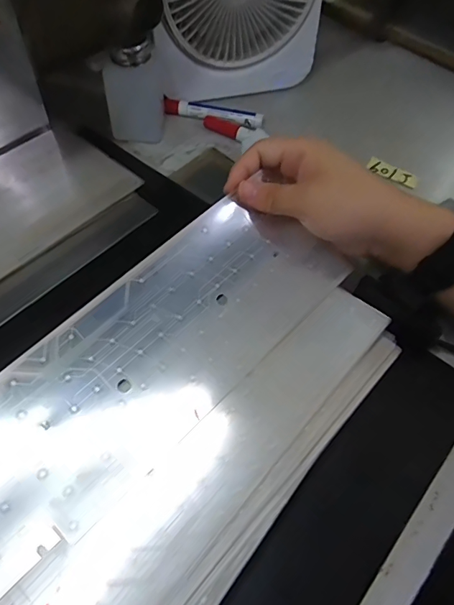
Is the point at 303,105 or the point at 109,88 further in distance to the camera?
the point at 303,105

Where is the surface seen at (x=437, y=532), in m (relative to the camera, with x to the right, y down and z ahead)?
(0.138, 0.151, 0.294)

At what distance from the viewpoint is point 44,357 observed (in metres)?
0.296

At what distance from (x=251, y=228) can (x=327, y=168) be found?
0.071 meters

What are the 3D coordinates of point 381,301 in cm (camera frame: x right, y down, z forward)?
(12.3, -0.1, 35.5)

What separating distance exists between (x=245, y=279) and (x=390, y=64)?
0.441 m

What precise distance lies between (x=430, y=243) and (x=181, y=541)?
0.834ft

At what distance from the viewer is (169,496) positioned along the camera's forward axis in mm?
272

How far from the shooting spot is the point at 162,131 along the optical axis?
510 mm

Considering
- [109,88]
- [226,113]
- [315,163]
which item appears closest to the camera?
[315,163]

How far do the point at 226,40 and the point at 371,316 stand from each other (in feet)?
1.169

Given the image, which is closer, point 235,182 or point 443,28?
point 235,182

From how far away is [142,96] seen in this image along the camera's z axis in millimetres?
470

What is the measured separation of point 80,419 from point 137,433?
1.50 inches

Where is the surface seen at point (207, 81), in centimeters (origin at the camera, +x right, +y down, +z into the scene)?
(-2.2, -26.0, 52.7)

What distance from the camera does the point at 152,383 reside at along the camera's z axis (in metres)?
0.307

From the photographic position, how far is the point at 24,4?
0.542m

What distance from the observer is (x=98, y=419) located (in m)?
0.292

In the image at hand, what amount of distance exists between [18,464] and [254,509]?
0.486 ft

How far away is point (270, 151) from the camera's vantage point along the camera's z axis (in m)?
0.337

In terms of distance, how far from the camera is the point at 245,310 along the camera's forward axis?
1.107ft

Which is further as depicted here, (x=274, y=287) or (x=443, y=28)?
(x=443, y=28)

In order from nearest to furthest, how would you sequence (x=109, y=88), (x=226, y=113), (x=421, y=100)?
(x=109, y=88)
(x=226, y=113)
(x=421, y=100)
